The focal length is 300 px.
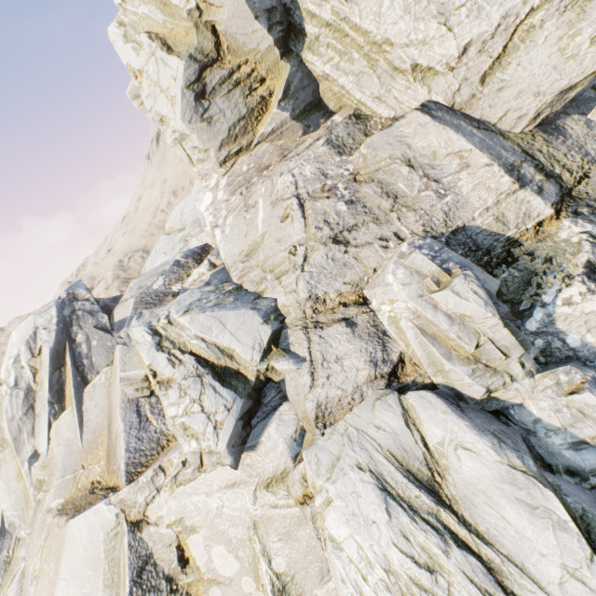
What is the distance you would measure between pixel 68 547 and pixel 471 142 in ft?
56.0

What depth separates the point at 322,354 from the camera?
834 cm

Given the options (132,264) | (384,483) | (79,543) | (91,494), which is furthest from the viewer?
(132,264)

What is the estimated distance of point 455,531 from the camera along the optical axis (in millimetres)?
5523

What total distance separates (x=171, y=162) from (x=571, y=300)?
51636 mm

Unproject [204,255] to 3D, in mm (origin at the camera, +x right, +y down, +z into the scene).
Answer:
(-4110, -1861, 13086)

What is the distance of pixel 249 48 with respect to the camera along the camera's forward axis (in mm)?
11289

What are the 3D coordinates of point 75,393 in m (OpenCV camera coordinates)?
(-8.52, 3.66, 11.44)

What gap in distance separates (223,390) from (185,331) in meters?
2.28

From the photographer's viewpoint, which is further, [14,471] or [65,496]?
[14,471]

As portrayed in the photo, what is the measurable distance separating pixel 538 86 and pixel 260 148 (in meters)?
9.79

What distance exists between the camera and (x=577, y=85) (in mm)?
8562

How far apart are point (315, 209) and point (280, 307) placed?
358 cm

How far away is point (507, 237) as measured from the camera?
8.20 m

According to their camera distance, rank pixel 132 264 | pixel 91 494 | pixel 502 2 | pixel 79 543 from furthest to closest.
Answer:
pixel 132 264, pixel 91 494, pixel 79 543, pixel 502 2

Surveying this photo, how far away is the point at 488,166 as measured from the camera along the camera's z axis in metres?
8.55

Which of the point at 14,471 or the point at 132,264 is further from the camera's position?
the point at 132,264

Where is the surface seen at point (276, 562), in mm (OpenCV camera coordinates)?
(-531, 6432, 7234)

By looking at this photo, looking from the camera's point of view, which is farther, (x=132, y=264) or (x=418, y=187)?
(x=132, y=264)

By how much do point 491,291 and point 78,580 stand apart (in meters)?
13.5

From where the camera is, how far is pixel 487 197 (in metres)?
8.49

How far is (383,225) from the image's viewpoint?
9.31 metres

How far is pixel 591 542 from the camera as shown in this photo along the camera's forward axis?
16.1ft
